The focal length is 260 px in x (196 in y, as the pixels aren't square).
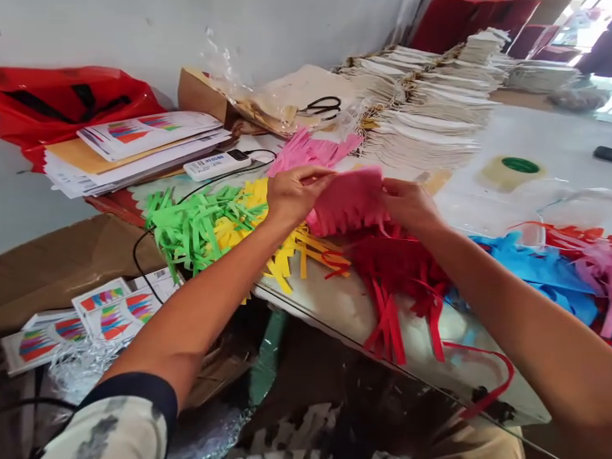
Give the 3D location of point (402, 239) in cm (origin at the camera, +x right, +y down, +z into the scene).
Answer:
(15.3, 1.9, 43.3)

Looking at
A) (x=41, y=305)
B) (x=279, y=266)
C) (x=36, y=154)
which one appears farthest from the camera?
(x=41, y=305)

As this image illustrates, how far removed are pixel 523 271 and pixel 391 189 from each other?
0.820 feet

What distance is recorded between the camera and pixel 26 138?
0.50 metres

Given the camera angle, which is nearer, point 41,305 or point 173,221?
point 173,221

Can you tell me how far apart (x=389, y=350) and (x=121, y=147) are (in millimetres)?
651

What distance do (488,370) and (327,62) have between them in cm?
162.9

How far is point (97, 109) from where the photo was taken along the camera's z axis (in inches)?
20.56

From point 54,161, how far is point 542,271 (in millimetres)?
905

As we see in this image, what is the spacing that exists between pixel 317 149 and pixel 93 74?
0.52 m

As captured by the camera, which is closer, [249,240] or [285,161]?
[249,240]

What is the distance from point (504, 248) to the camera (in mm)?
434

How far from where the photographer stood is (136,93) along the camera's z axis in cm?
58.8

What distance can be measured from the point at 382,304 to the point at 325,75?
877mm

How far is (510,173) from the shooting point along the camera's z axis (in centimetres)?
62.9

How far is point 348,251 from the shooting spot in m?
0.48

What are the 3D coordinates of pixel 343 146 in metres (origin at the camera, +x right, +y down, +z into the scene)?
(0.095, -0.289, 0.670)

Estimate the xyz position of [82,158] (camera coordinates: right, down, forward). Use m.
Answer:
(-0.453, -0.189, 0.484)

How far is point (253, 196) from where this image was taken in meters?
0.52

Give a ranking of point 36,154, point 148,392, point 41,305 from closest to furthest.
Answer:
point 148,392 < point 36,154 < point 41,305

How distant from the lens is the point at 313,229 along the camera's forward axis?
0.47 metres

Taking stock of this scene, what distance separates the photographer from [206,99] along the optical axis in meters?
0.57
